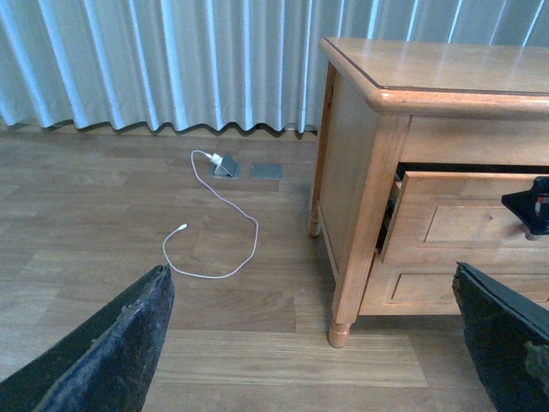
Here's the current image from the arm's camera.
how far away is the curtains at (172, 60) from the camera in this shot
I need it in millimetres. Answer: 1369 millimetres
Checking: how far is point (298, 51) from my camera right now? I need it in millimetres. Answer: 1398 millimetres
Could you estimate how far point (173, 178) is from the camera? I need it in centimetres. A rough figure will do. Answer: 124 centimetres
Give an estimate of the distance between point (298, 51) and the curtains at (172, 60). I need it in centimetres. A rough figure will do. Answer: 51 centimetres
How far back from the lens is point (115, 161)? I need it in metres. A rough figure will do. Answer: 1.34 metres
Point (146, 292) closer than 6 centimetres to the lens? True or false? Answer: False
